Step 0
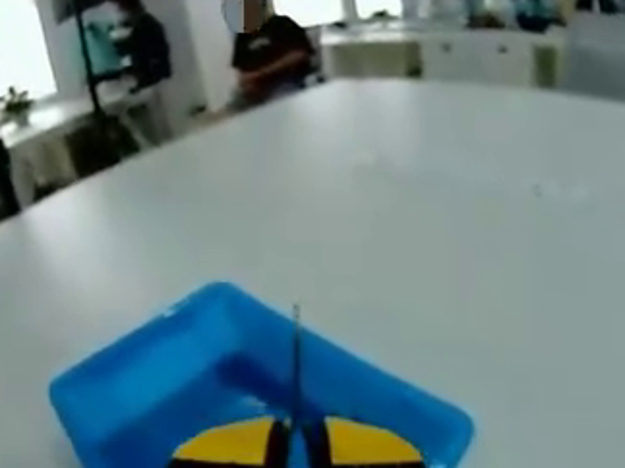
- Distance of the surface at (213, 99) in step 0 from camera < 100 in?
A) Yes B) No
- B) No
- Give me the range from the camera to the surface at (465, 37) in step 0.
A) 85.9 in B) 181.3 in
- A) 85.9 in
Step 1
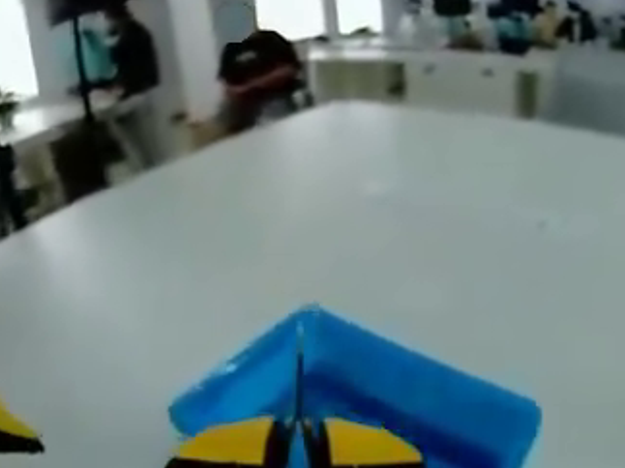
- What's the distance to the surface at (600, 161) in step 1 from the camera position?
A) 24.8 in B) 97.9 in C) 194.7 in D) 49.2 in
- A) 24.8 in
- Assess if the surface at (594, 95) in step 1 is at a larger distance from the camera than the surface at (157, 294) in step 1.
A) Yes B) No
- A) Yes
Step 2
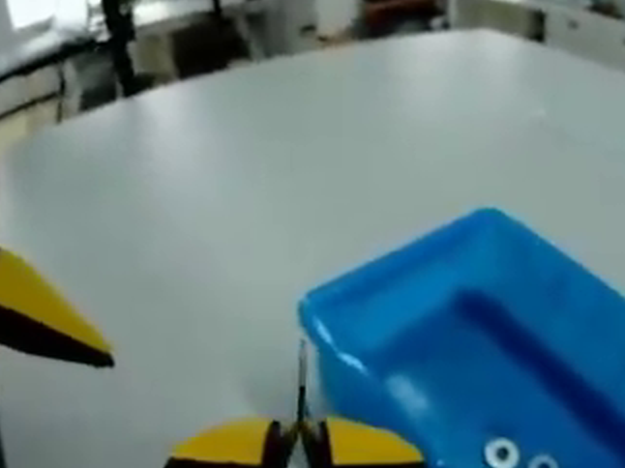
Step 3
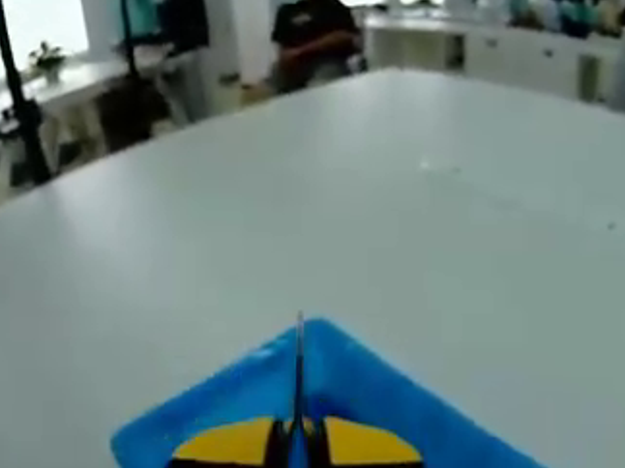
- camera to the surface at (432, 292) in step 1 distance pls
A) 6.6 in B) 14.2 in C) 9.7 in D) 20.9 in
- B) 14.2 in
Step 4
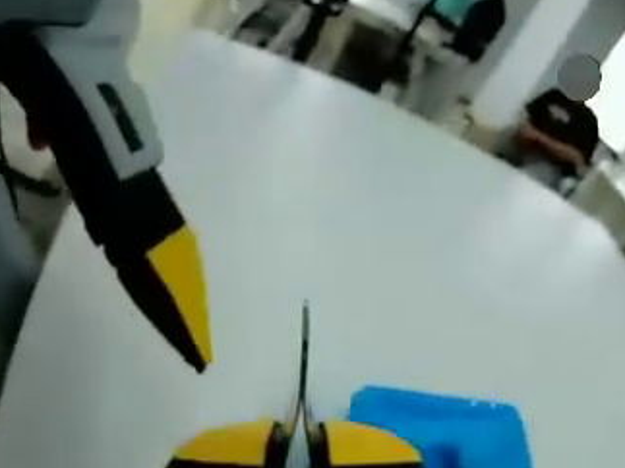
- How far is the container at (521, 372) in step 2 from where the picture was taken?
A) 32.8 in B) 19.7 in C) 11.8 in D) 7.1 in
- D) 7.1 in
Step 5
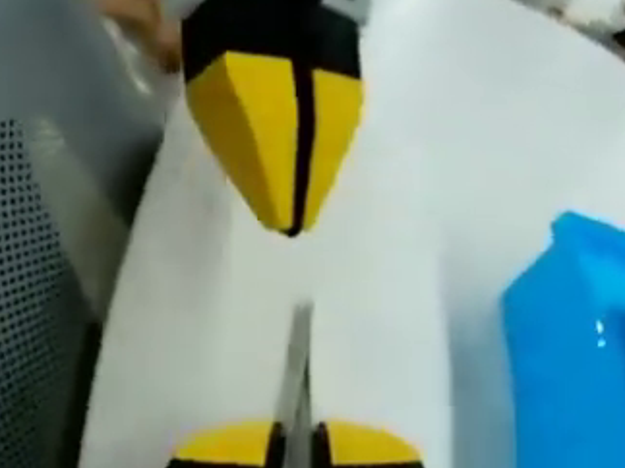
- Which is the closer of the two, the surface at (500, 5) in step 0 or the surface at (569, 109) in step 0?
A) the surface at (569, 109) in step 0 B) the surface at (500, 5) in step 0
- A) the surface at (569, 109) in step 0
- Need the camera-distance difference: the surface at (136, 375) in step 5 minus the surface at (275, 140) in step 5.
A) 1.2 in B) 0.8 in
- B) 0.8 in
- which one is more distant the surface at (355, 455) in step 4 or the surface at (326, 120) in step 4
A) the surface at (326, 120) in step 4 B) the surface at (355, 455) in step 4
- A) the surface at (326, 120) in step 4
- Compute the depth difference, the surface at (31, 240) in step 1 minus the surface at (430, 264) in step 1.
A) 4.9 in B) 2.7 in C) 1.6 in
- A) 4.9 in
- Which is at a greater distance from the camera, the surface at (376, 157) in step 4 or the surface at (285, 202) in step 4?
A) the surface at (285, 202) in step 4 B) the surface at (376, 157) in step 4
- B) the surface at (376, 157) in step 4
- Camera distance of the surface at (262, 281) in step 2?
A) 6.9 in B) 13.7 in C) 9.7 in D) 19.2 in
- C) 9.7 in
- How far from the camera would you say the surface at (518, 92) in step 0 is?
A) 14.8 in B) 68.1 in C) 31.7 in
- C) 31.7 in
